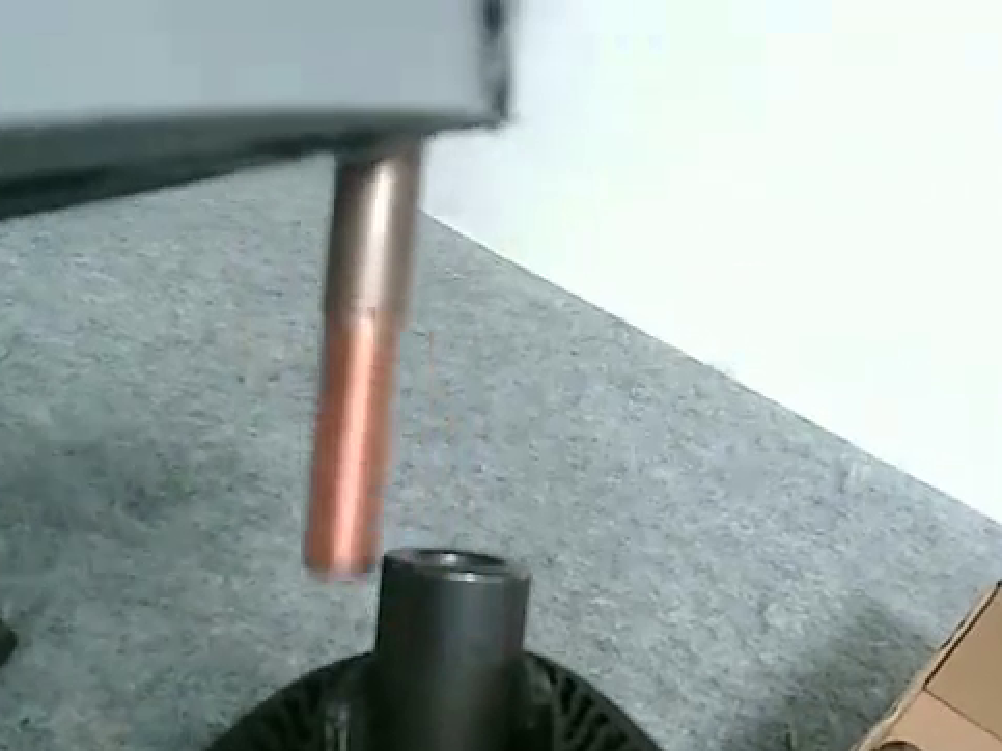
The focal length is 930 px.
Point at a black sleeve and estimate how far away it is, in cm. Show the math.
Location: (449, 696)
Endpoints: (352, 695), (517, 716)
Size in pixels = sqrt((517 - 352)**2 + (716 - 695)**2) = 166 px
Physical size ~ 2.1 cm
Depth = focal length * physical size / size in pixels = 930 * 2.1 / 166 = 11.8 cm
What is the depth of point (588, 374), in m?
0.448
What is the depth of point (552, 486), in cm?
36.8
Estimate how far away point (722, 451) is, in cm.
42.3
